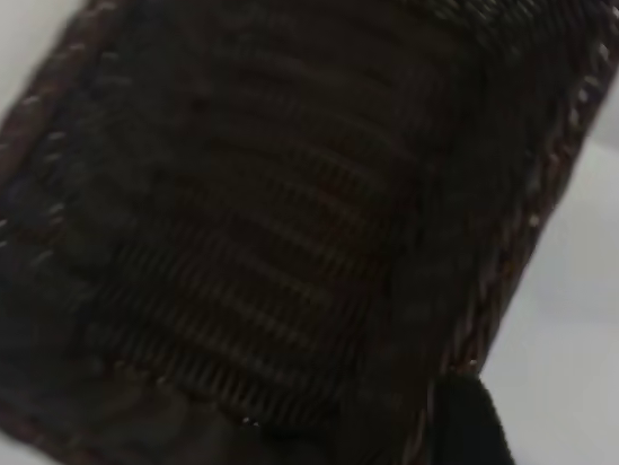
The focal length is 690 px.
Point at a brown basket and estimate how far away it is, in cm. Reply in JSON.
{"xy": [255, 212], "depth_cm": 34.8}
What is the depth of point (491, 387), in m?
0.350
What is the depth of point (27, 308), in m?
0.294
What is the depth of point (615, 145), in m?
0.389
